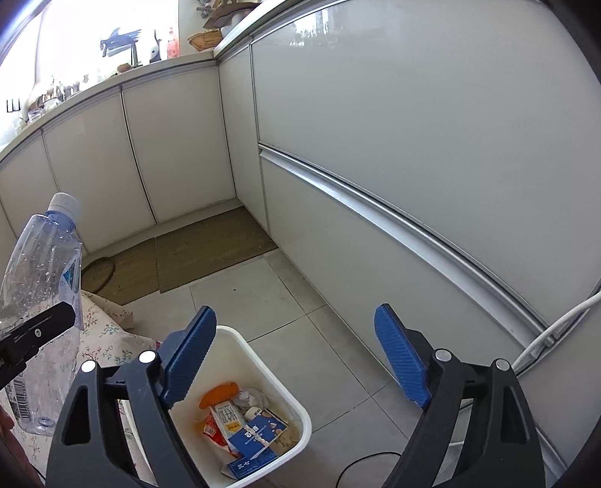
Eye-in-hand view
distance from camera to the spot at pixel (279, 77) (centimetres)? 38.7
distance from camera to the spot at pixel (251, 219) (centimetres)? 104.3
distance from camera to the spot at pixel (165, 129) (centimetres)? 72.2
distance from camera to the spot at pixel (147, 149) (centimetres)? 72.1
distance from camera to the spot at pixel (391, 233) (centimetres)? 29.5
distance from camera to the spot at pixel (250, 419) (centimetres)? 34.1
